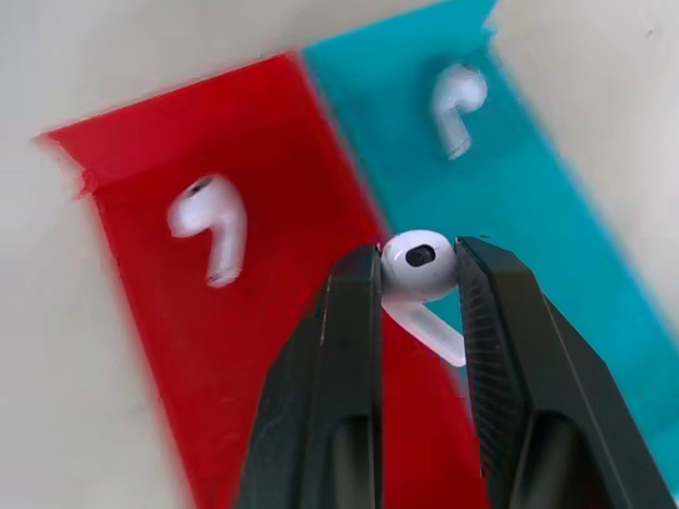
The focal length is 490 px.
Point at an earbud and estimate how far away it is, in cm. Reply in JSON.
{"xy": [209, 204], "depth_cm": 17.8}
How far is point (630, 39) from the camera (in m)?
0.233
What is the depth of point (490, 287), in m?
0.074
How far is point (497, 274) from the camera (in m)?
0.076
